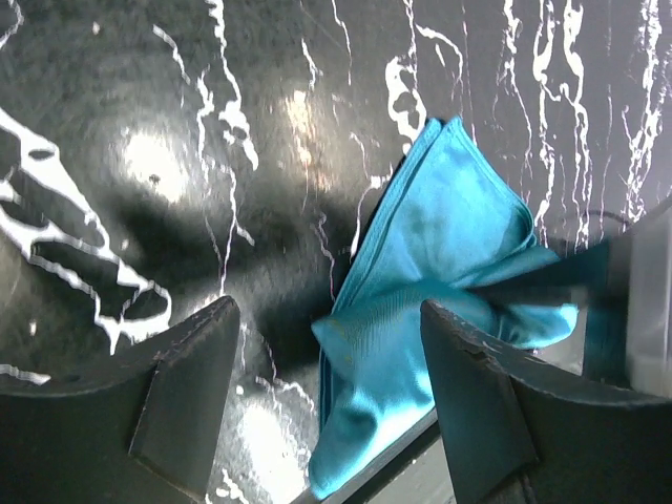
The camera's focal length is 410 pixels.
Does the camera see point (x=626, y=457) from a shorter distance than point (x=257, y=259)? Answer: yes
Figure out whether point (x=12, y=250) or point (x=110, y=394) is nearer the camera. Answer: point (x=110, y=394)
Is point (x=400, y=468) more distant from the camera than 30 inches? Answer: no
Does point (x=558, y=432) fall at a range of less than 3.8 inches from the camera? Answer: yes
